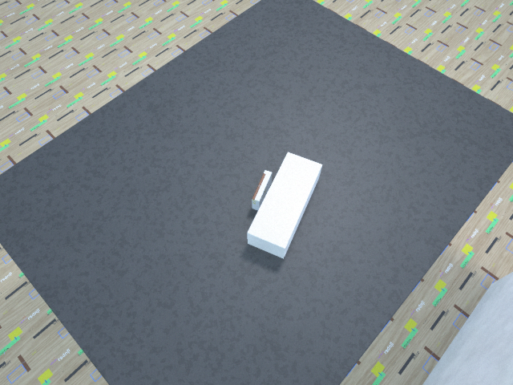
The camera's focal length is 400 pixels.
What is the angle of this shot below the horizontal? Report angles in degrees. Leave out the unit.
61

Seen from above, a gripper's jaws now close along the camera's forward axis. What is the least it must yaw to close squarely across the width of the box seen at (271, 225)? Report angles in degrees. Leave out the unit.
66

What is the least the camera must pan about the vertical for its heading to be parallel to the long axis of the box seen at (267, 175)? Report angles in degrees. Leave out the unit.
22

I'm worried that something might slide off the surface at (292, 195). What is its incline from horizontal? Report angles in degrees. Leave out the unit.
0

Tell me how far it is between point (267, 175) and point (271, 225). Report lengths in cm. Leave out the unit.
11

